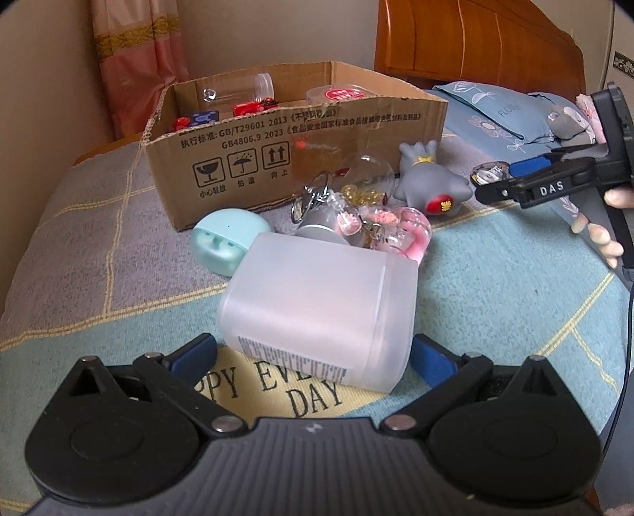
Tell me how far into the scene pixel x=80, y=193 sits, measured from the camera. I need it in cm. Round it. 25 centimetres
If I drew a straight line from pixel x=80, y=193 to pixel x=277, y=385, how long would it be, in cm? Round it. 31 centimetres
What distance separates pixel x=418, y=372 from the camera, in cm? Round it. 13 centimetres
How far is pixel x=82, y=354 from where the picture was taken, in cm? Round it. 14 centimetres
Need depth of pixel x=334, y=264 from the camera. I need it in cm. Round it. 14 centimetres
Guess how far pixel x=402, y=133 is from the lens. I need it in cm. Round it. 22 centimetres
